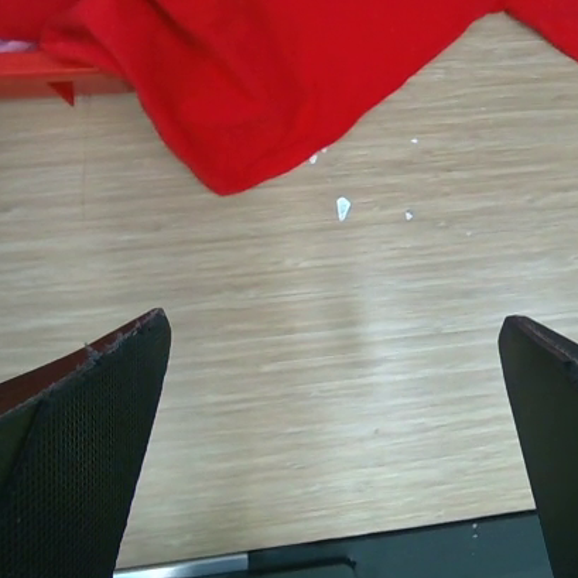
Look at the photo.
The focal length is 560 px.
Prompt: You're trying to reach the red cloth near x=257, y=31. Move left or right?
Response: left

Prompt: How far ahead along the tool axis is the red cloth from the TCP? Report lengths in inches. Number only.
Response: 10.3

